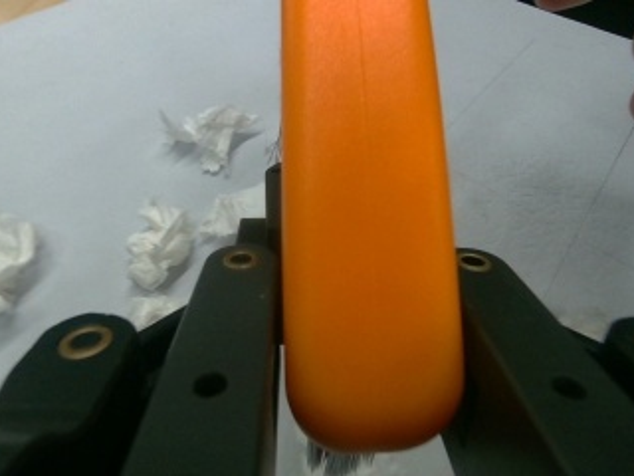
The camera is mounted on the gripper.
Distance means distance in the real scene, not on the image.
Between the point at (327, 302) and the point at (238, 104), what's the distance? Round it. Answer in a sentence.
From the point at (327, 302) to the point at (238, 104) it is 23 cm.
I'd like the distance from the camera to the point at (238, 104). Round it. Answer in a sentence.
The point at (238, 104) appears at a camera distance of 27 cm.
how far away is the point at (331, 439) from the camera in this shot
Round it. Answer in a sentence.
The point at (331, 439) is at a depth of 7 cm.
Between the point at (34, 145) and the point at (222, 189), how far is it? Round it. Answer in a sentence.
Measured point to point, the point at (222, 189) and the point at (34, 145) are 11 cm apart.
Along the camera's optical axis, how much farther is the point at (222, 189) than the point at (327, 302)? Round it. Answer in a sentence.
The depth gap between the point at (327, 302) and the farther point at (222, 189) is 15 cm.
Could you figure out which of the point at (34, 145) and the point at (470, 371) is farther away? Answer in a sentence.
Comparing the point at (34, 145) with the point at (470, 371), the object at greater depth is the point at (34, 145).
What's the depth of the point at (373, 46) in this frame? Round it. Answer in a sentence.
The distance between the lens and the point at (373, 46) is 8 cm.
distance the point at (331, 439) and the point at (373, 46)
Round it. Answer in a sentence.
The real-world distance between the point at (331, 439) and the point at (373, 46) is approximately 7 cm.
